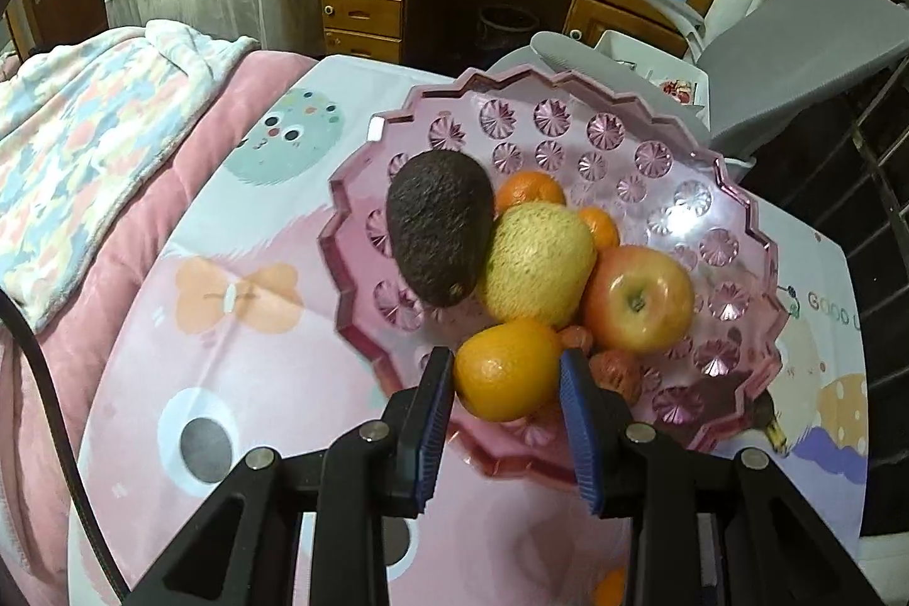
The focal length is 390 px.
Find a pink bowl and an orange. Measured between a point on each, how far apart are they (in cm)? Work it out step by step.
Pink bowl: pixel (748, 238), depth ≈ 23.4 cm
Orange: pixel (506, 370), depth ≈ 11.0 cm
Difference in the image plane ≈ 17.9 cm
Depth difference = 23.4 - 11.0 = 12.4 cm
Distance = √(difference in the image plane² + depth difference²) = √(17.9² + 12.4²) = 21.8 cm
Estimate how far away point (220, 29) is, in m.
0.99
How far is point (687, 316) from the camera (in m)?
0.19
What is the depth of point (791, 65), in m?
0.37
